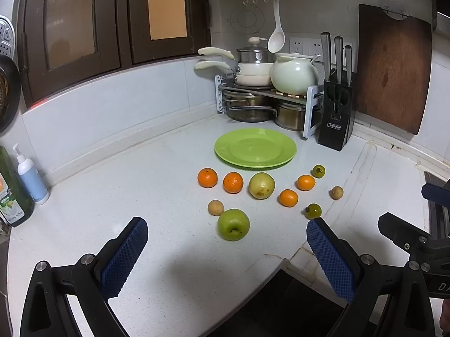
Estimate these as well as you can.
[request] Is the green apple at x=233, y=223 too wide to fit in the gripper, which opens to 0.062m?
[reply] No.
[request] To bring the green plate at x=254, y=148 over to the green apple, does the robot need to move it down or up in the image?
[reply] Down.
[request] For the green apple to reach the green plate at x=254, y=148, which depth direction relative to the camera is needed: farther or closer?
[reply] Farther.
